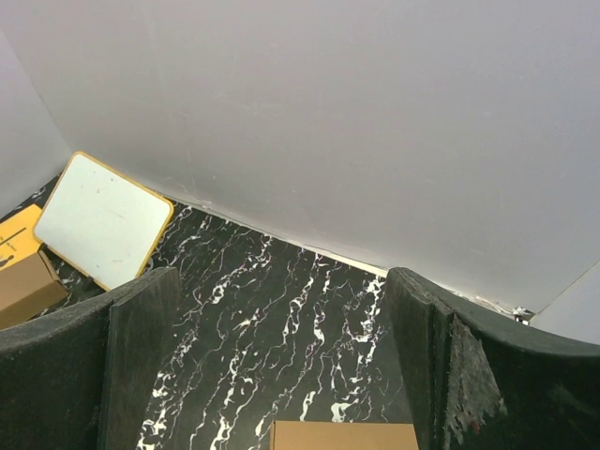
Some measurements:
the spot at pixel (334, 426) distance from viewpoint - 539mm.
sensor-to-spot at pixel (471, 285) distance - 758mm.
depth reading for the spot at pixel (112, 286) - 711mm.
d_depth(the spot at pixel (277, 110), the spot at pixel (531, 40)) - 209mm.
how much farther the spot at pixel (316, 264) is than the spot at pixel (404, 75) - 278mm.
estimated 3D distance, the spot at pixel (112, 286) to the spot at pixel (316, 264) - 409mm.
